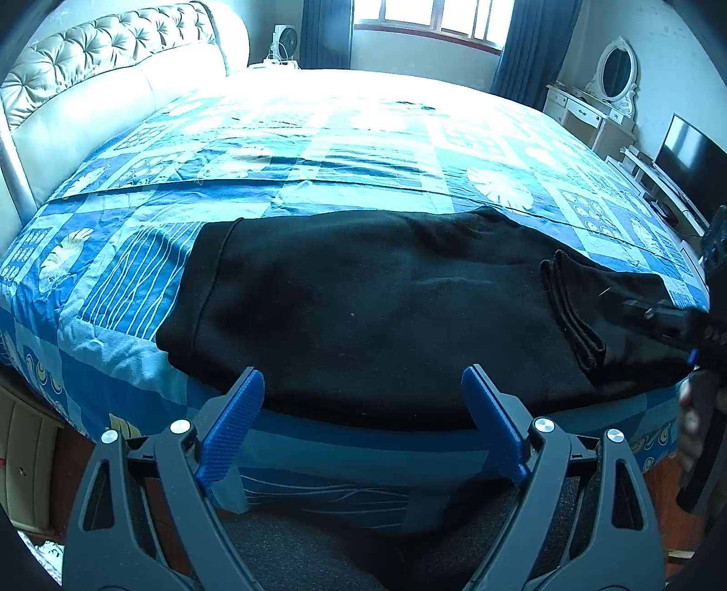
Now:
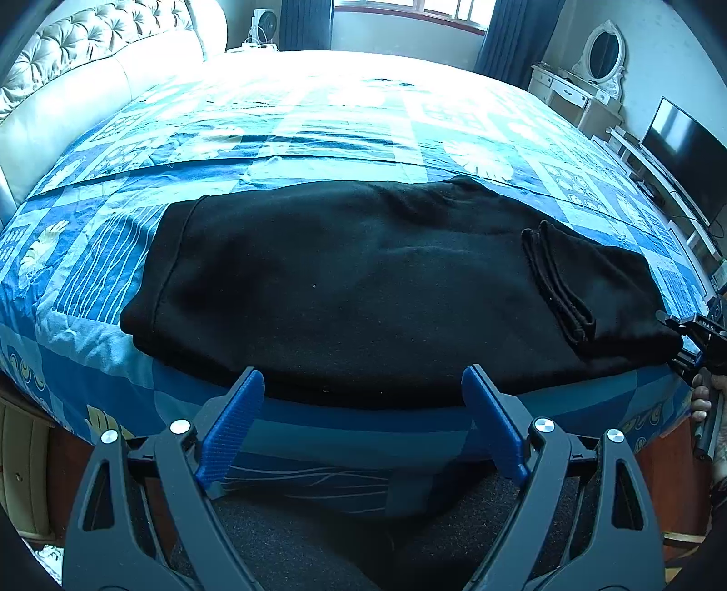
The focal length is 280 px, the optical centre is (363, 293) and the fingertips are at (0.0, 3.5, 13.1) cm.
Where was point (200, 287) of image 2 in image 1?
[240, 311]
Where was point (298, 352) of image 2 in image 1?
[335, 377]
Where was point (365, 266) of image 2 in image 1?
[396, 296]
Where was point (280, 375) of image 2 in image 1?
[316, 398]
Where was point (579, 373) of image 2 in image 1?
[591, 397]
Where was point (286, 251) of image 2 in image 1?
[324, 279]
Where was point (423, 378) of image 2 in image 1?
[449, 403]
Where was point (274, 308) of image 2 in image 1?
[313, 334]
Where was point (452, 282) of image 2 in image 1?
[476, 312]
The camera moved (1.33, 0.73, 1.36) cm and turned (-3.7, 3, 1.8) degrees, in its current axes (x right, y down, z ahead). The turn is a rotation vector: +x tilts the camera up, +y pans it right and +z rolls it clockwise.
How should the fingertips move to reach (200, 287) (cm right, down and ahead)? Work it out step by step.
Same point in image 1: (240, 311)
Lens distortion: too large to triangulate
Estimated depth ≈ 16.4 cm
Right of the camera ≈ -10.9 cm
Down from the camera ≈ -0.4 cm
Offset = (right, down, depth) − fingertips = (-10.9, -0.4, 16.4) − (0.0, 3.5, 13.1) = (-10.9, -3.9, 3.3) cm
Between the fingers? no
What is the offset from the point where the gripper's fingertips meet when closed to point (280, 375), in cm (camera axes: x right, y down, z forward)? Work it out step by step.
Same point in image 1: (316, 398)
Lens distortion: too large to triangulate
Estimated depth ≈ 14.8 cm
Right of the camera ≈ -4.7 cm
Down from the camera ≈ 4.6 cm
Offset = (right, down, depth) − fingertips = (-4.7, 4.6, 14.8) − (0.0, 3.5, 13.1) = (-4.7, 1.1, 1.7) cm
Between the fingers? maybe
